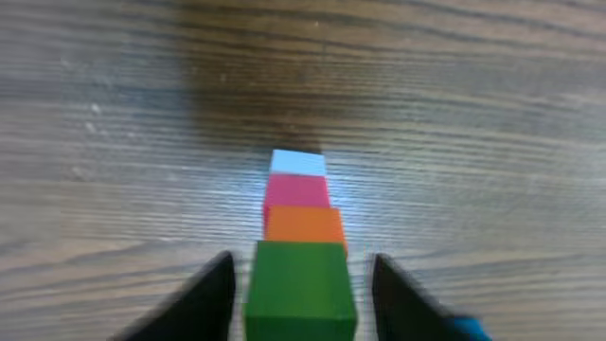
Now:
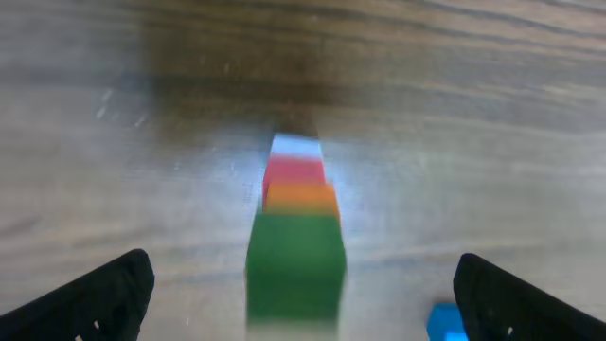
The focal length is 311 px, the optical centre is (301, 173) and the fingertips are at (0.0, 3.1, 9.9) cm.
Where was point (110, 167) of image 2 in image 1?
[99, 182]
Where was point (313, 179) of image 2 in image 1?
[316, 198]
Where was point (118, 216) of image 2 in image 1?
[111, 233]
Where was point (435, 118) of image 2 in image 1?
[445, 128]
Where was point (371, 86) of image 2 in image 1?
[377, 95]
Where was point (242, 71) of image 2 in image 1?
[239, 81]
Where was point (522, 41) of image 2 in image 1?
[538, 45]
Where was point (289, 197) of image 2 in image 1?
[291, 221]
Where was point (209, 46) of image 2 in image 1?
[203, 56]
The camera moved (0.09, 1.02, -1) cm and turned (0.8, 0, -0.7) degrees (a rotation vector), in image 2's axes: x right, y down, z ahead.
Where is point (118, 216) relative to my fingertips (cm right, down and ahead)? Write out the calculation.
Match in image 1: (111, 233)
Lens distortion: small
With the camera's turn undone = (111, 233) rotated by (-0.8, 0, 0.7) degrees = (110, 235)
Shift in y = 235 - 216 = 19 px
Pixels from centre = 235 - 173 = 62 px
Depth = (focal length * move down - pixels from centre * move ahead) / shift = (311 * 1.02 - 62 * (-1)) / 19 = (317.22 - (-62)) / 19 = 379.22 / 19 = 20.0 cm
Right of the camera = (x - centre x) * depth / focal length = (118 - 301) * 20.0 / 311 = -11.8 cm
Down from the camera = (y - centre y) * depth / focal length = (216 - 173) * 20.0 / 311 = 2.8 cm
Offset = (right, down, depth) - fingertips = (-11.8, 2.8, 20.0) - (0.0, 3.1, 9.9) = (-11.8, -0.3, 10.1) cm
Is that point where the fingertips would close? no
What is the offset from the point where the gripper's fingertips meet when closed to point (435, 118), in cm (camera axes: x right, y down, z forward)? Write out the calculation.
Match in image 1: (445, 128)
Lens distortion: small
With the camera's turn undone = (445, 128) rotated by (-0.8, 0, 0.7) degrees = (445, 134)
Shift in y = 134 - 118 = 16 px
Pixels from centre = 134 - 173 = -39 px
Depth = (focal length * move down - pixels from centre * move ahead) / shift = (311 * 1.02 - (-39) * (-1)) / 16 = (317.22 - 39) / 16 = 278.22 / 16 = 17.4 cm
Right of the camera = (x - centre x) * depth / focal length = (435 - 301) * 17.4 / 311 = 7.5 cm
Down from the camera = (y - centre y) * depth / focal length = (118 - 173) * 17.4 / 311 = -3.1 cm
Offset = (right, down, depth) - fingertips = (7.5, -3.1, 17.4) - (0.0, 3.1, 9.9) = (7.5, -6.2, 7.5) cm
Is that point where the fingertips would close? no
